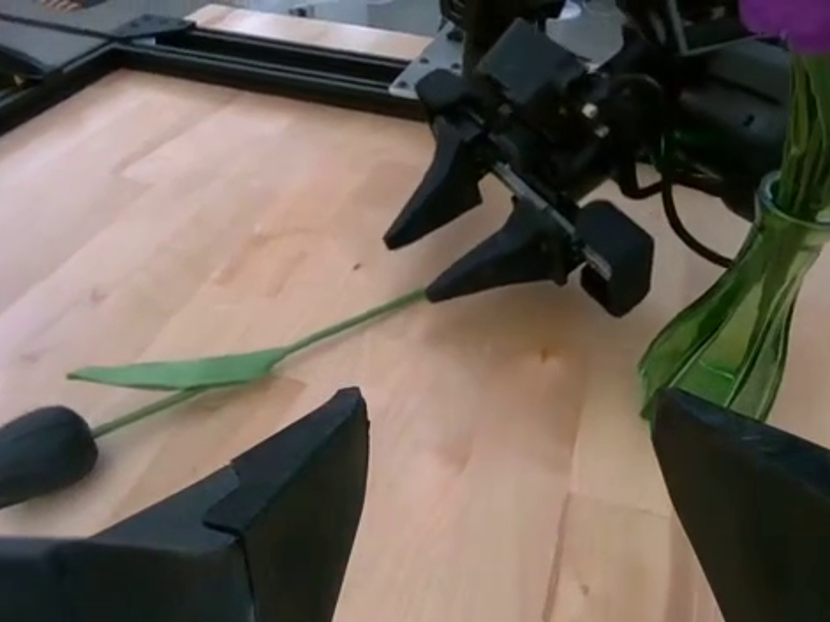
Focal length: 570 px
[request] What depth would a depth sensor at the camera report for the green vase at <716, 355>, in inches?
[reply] 10.0
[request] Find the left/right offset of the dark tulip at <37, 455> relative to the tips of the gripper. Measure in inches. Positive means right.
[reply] -7.2
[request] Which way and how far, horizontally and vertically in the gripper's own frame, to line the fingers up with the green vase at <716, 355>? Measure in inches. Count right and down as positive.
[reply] (4.2, 1.8)
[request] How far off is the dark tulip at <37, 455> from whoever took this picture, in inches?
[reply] 9.1
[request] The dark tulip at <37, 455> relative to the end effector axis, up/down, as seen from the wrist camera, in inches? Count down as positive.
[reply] 3.0
